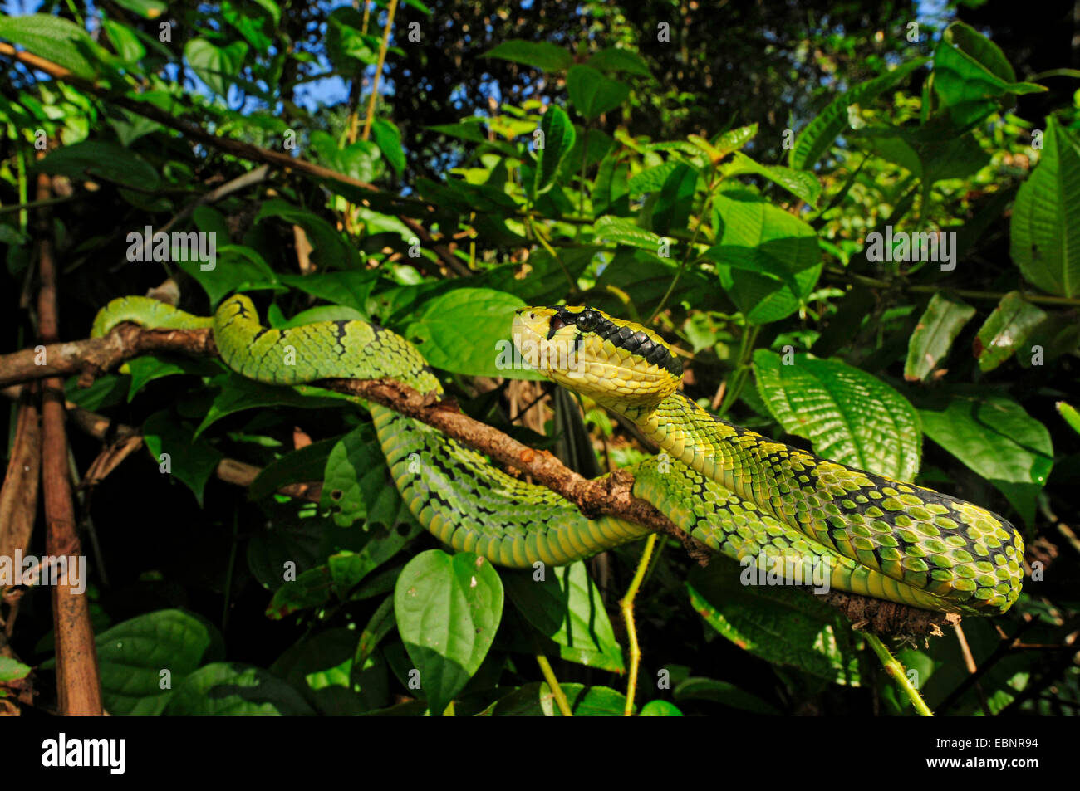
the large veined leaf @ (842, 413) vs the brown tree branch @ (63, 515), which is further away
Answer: the brown tree branch
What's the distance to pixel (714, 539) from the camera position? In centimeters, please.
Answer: 28.0 centimeters
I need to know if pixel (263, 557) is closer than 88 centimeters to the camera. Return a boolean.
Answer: true
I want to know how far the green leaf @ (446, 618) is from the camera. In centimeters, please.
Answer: 28.8 centimeters
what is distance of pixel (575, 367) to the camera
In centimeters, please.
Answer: 27.6 centimeters
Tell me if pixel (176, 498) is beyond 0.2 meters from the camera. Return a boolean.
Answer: true
